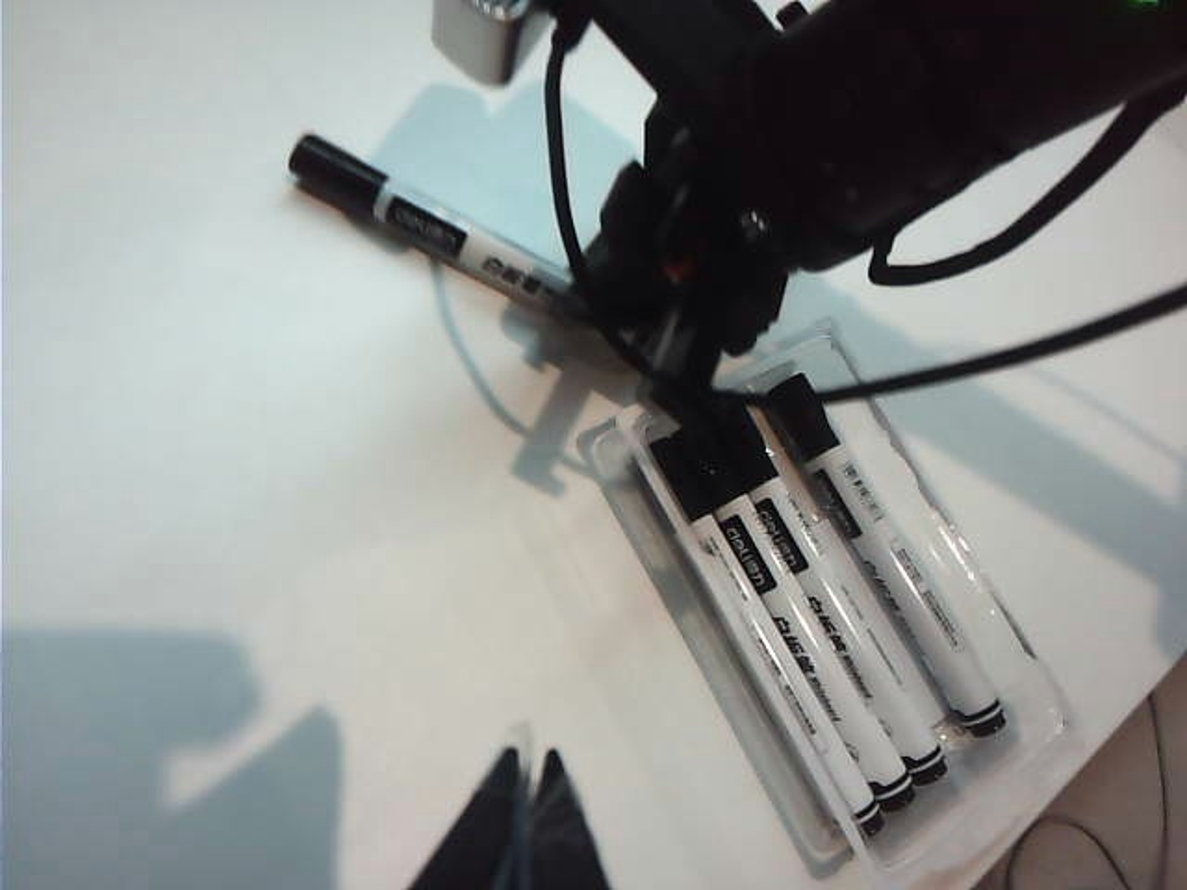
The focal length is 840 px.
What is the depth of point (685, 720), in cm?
27.3
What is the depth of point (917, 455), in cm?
34.0
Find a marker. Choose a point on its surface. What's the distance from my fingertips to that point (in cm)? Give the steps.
Where the fingertips would meet: at (526, 784), depth ≈ 9.5 cm
Marker: at (846, 495), depth ≈ 30.6 cm
Ahead = object depth − fingertip depth = 30.6 − 9.5 = 21.1 cm
Right of the fingertips ≈ 9.6 cm
Down from the fingertips ≈ -2.0 cm
Total distance = √(ahead² + right² + down²) = √(21.1² + 9.6² + (-2.0)²) = 23.3 cm
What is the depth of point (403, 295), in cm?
29.2
